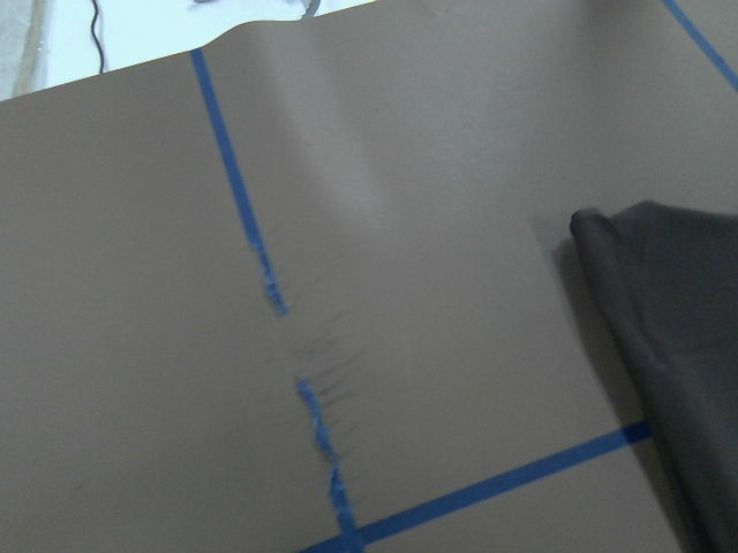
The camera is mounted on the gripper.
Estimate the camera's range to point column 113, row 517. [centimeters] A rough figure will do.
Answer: 31 centimeters.
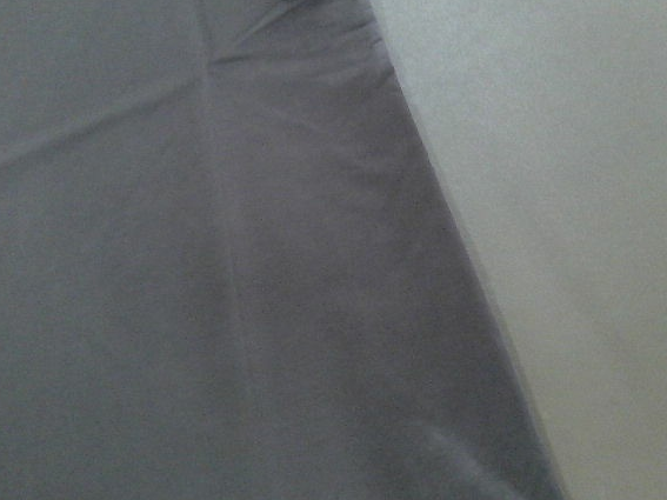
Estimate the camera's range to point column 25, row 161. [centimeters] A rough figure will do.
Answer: 36 centimeters.
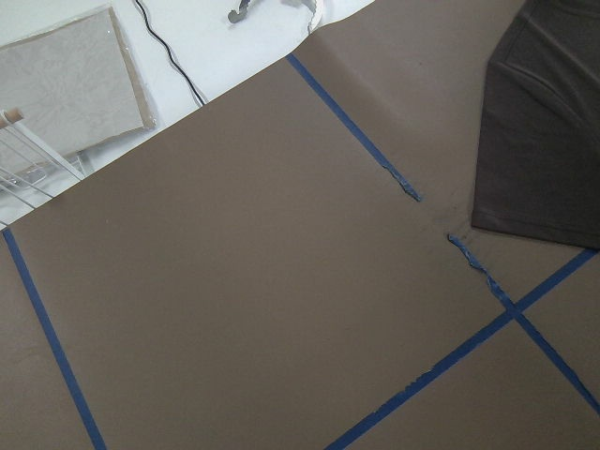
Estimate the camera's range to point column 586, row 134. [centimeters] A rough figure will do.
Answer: 49 centimeters.
